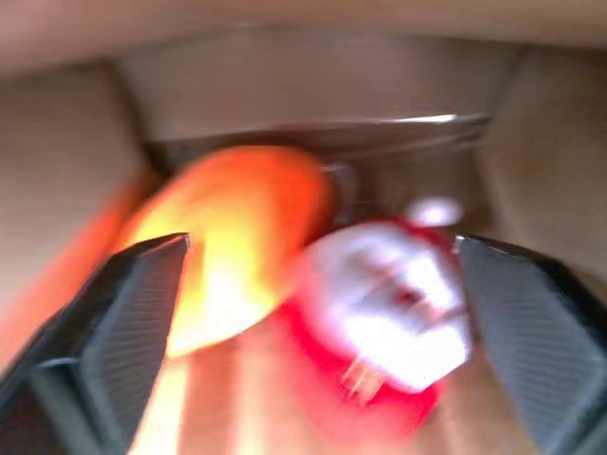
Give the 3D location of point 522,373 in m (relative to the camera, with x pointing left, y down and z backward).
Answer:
(-0.046, 0.031, -0.077)

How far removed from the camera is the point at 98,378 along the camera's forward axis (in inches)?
2.37

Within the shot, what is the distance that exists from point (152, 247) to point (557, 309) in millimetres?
80

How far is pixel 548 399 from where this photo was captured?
2.71 inches

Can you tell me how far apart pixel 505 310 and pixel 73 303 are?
8.8 centimetres

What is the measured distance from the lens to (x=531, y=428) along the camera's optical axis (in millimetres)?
73

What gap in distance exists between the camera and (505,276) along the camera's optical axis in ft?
0.269

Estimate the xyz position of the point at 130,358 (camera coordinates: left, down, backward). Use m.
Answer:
(0.031, 0.025, -0.068)

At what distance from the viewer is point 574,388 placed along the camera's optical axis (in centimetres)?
6.3

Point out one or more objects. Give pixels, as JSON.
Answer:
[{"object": "red-and-white toy", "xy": [389, 314]}, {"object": "orange toy", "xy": [233, 246]}]

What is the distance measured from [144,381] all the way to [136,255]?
0.082 feet

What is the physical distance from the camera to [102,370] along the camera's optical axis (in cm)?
6.1

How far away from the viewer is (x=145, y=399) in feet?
0.247

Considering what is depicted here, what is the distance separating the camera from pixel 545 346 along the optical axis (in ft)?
0.227

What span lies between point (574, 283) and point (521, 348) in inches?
0.67
